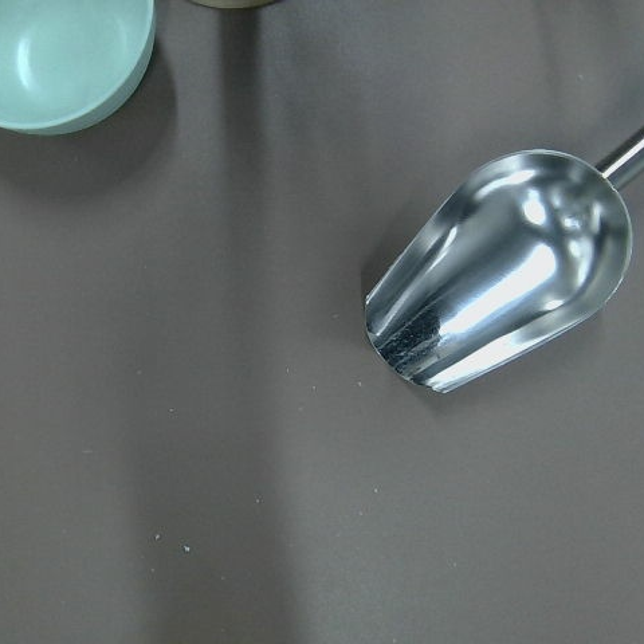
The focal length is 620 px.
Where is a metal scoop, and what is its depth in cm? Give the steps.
Pixel: (505, 269)
Edge pixels: (509, 155), (591, 315)
Apparent size = sqrt((591 - 509)**2 + (315 - 155)**2) = 180 px
Actual size ~ 9.7 cm
Distance = focal length * actual size / apparent size = 620 * 9.7 / 180 = 33.4 cm
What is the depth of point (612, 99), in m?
0.369
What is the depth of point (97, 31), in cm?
38.6
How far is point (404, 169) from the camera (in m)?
0.376
